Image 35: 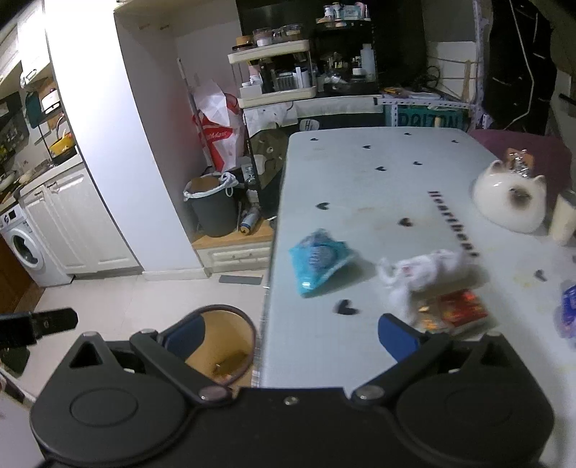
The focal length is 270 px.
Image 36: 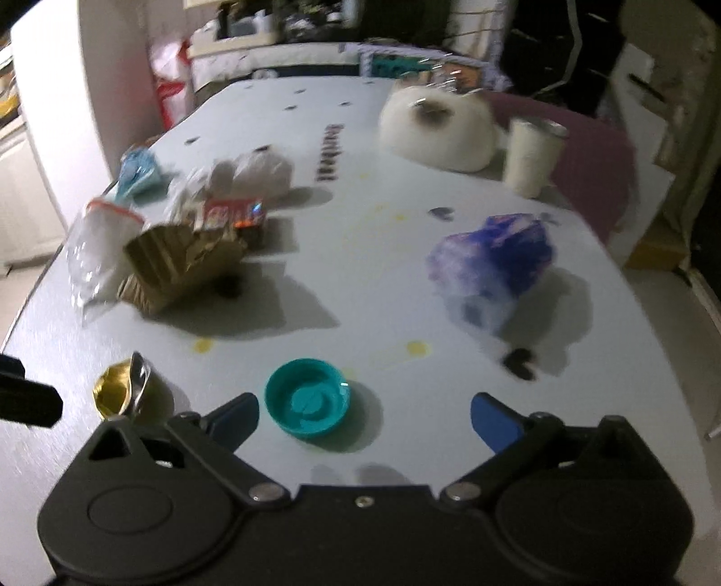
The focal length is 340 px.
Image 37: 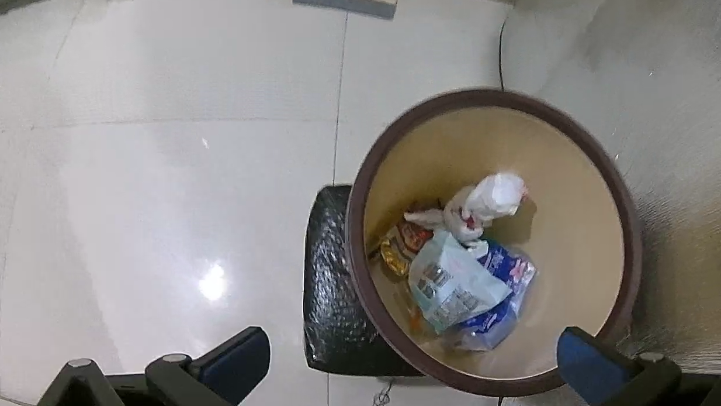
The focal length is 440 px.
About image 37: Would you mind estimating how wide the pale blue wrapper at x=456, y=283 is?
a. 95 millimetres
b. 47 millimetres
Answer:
a.
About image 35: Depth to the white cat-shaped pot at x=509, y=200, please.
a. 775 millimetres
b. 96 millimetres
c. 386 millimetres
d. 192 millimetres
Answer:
c.
